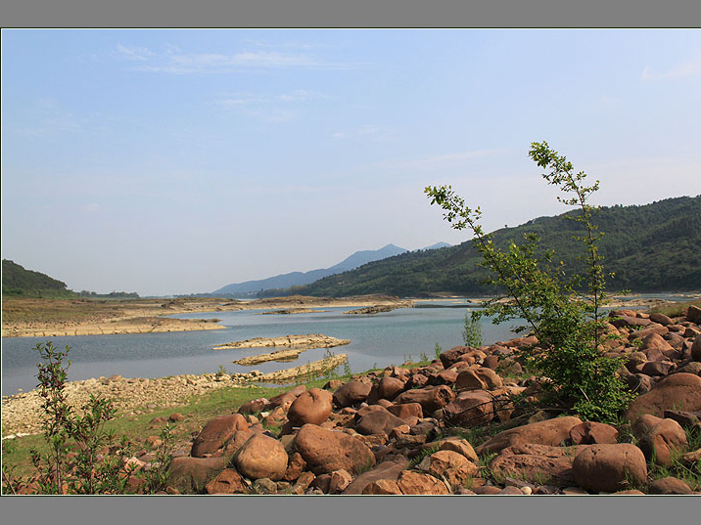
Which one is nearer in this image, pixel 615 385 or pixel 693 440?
pixel 693 440

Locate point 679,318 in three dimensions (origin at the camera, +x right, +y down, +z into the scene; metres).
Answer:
(9.79, 1.66, 14.47)

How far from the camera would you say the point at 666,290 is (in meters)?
64.3

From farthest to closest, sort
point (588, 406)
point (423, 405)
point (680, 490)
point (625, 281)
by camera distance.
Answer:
point (625, 281) → point (423, 405) → point (588, 406) → point (680, 490)

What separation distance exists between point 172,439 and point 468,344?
1094 centimetres

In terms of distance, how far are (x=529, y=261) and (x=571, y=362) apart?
1.43 metres

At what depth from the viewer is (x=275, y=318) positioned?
75.2m

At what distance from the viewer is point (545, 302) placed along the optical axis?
21.0 feet

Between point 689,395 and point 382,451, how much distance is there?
13.3 feet

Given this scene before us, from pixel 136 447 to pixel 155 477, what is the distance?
3.70 meters

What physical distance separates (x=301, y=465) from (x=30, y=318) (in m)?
57.4

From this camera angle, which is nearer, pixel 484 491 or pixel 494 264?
pixel 484 491

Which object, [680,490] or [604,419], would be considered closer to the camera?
[680,490]

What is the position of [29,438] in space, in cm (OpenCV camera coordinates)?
(-727, 400, 1112)

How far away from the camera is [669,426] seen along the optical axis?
16.7 ft

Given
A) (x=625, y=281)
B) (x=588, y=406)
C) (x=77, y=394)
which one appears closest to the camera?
(x=588, y=406)

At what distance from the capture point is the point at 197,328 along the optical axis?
172ft

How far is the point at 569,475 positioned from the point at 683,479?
990mm

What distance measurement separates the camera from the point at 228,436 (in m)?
7.84

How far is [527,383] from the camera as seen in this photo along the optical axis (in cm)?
934

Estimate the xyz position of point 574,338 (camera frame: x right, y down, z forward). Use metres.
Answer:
(2.94, 1.00, 6.40)

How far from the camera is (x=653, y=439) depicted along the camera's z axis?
4.93 meters

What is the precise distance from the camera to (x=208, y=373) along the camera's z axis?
73.4 feet
